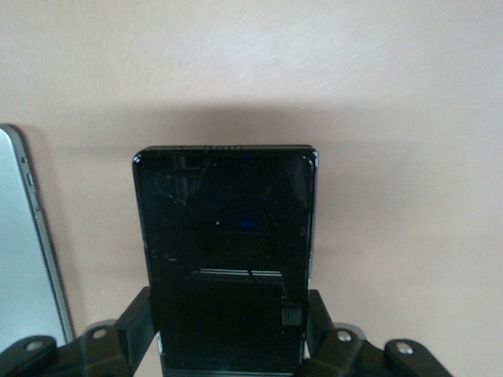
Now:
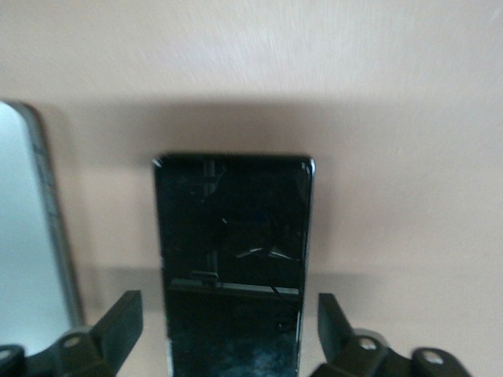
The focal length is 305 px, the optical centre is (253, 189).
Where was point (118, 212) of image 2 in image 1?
[87, 208]
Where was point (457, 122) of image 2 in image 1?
[337, 136]
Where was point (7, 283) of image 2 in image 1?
[2, 266]
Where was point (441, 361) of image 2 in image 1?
on the gripper
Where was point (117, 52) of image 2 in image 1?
[79, 88]
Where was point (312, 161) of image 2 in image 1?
moved
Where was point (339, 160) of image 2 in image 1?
hidden
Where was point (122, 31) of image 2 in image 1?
[83, 73]
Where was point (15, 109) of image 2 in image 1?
[4, 132]
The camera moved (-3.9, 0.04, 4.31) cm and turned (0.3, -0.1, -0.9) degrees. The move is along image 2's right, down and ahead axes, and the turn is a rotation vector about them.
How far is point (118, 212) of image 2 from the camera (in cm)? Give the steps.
In image 1: (87, 208)
Lens distortion: small
Corrected for the turn = (87, 208) rotated by (-0.3, 0.1, 0.9) degrees = (87, 207)
Parallax in x = 87 − 118 = -31 px
Pixels from centre = 87 − 253 = -166 px
Depth = (focal length × move right − pixels from centre × move ahead) / parallax = (305 × (-3.9) − (-166) × 4.31) / (-31) = (-1189.5 − (-715.46)) / (-31) = -474.04 / (-31) = 15.3 cm
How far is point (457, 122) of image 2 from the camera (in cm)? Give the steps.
In image 1: (337, 136)
Lens distortion: small
Corrected for the turn = (337, 136) rotated by (-0.3, 0.1, 0.9) degrees = (338, 139)
Parallax in x = 338 − 457 = -119 px
Pixels from centre = 338 − 253 = 85 px
Depth = (focal length × move right − pixels from centre × move ahead) / parallax = (305 × (-3.9) − 85 × 4.31) / (-119) = (-1189.5 − 366.35) / (-119) = -1555.85 / (-119) = 13.1 cm
